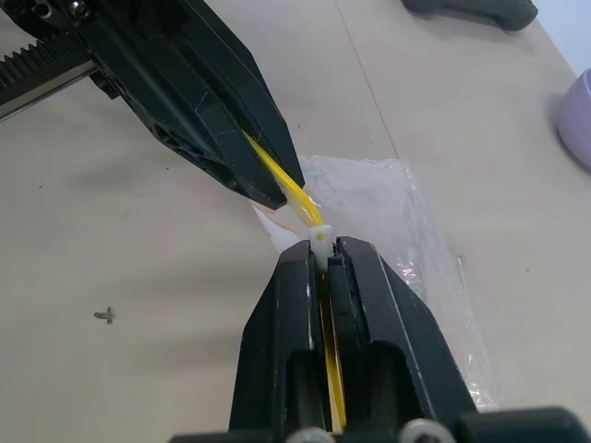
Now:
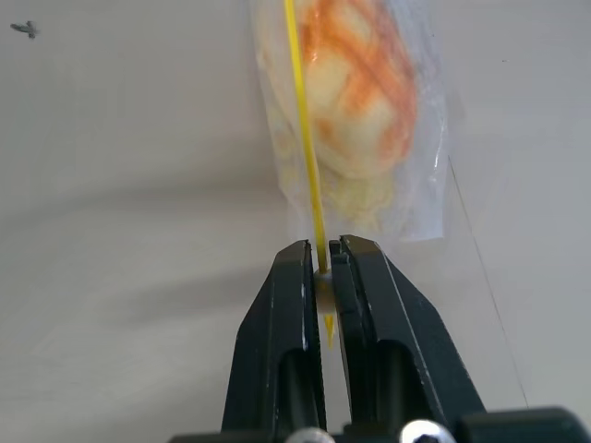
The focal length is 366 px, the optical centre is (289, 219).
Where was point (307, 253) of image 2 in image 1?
on the gripper
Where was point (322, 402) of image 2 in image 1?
on the gripper
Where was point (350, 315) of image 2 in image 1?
on the gripper
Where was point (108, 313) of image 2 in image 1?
out of view
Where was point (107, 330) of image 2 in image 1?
out of view
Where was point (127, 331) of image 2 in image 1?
out of view
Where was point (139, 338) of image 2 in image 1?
out of view
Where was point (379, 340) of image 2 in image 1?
on the gripper
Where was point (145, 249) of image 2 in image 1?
out of view
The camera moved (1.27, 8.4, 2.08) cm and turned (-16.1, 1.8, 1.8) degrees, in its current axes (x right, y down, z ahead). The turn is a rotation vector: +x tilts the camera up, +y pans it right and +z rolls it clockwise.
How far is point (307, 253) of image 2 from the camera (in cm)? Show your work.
Same point in image 1: it moves with the camera, so can't triangulate
Depth ≈ 8.8 cm
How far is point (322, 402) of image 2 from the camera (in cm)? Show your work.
Same point in image 1: it moves with the camera, so can't triangulate
Depth ≈ 6.7 cm
